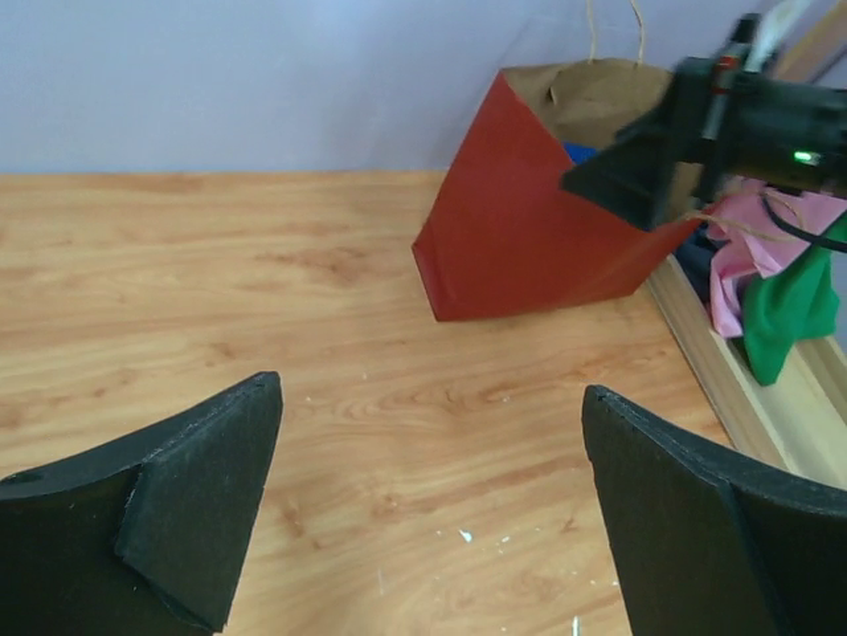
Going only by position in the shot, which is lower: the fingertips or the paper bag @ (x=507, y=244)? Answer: The fingertips
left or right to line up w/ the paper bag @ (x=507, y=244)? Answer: Right
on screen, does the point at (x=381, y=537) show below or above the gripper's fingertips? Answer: Below
